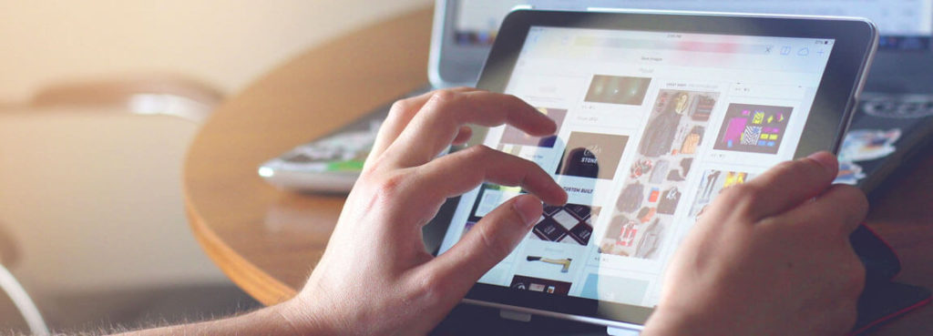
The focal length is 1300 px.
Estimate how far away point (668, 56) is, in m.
0.635
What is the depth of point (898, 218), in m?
0.671
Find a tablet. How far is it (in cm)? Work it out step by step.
Location: (651, 141)
Edge pixels: (442, 249), (867, 22)
Span in pixels = √((867 - 442)² + (249 - 22)²) = 482 px
Physical span ≈ 22.5 cm
Distance = focal length · physical span / span in pixels = 1300 · 22.5 / 482 = 60.7 cm
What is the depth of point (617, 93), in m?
0.636
